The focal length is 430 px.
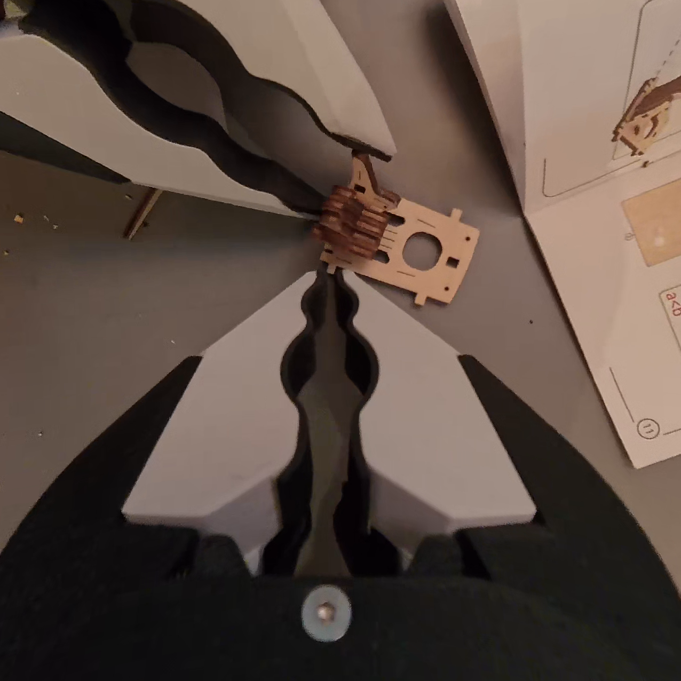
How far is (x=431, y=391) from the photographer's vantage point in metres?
0.09

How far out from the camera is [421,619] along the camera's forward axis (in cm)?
5.1

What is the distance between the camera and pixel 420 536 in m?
0.07

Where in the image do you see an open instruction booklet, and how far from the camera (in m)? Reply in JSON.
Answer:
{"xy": [651, 163], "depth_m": 0.135}

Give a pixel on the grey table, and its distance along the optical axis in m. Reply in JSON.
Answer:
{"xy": [14, 357], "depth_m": 0.176}

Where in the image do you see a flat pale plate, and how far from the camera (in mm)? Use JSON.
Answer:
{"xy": [429, 252], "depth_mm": 149}

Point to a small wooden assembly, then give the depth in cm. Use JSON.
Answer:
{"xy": [374, 232], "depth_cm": 13.7}

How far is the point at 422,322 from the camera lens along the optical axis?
150 millimetres

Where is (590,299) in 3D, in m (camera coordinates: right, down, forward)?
(0.080, -0.014, 0.140)

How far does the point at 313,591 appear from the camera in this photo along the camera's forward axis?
5.3 centimetres

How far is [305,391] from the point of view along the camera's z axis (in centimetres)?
15.9

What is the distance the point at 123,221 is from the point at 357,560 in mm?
155

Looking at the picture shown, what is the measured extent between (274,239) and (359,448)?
10.3 cm

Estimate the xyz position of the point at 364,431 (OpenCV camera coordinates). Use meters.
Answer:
(0.004, 0.016, 0.078)

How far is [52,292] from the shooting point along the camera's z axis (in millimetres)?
172

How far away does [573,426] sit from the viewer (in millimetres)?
145

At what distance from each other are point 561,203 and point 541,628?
0.13 m
